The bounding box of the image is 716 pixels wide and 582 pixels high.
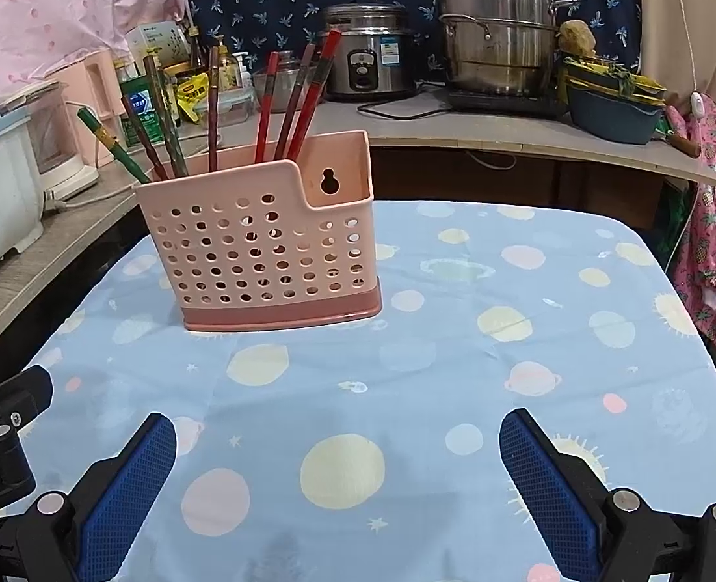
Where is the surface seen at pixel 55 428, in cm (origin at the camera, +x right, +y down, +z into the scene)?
(-25.8, 11.6, 25.9)

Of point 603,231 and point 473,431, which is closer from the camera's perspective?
point 473,431

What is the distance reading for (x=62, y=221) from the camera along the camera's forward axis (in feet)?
1.54

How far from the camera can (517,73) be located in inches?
29.25

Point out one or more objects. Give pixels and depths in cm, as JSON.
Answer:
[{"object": "steel steamer pot", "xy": [499, 31], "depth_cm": 67.8}, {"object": "rice cooker", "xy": [369, 51], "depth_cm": 84.4}]

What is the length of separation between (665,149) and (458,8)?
0.56 m

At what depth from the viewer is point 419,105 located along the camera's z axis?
88.5 centimetres

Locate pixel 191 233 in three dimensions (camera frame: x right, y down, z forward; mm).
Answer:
(-129, -46, 293)

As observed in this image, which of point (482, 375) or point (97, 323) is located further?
point (97, 323)

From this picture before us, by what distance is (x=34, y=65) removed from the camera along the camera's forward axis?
0.56 meters

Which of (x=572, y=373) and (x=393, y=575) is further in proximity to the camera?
(x=572, y=373)

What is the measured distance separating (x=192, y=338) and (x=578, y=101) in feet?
2.74

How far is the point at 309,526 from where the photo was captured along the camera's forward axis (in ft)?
0.66

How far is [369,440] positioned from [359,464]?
0.061 ft

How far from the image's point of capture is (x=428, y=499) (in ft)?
0.69

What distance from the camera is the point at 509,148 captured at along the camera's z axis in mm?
641

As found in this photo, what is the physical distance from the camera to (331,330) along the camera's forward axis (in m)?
0.34

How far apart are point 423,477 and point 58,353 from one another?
0.37 metres
